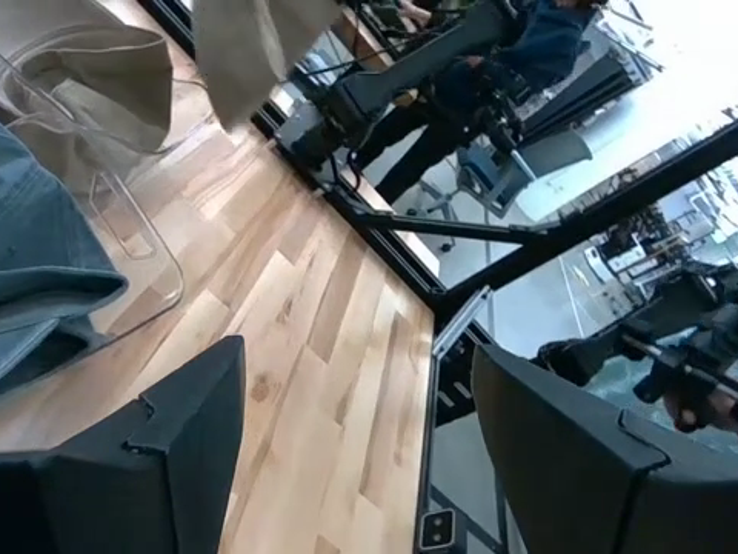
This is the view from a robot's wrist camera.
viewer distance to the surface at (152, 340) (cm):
44.2
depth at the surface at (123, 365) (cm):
40.7
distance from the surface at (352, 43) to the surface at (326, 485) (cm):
156.7
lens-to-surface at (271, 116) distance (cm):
83.5
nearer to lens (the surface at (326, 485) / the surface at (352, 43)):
surface at (326, 485)
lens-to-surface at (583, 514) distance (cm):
7.2
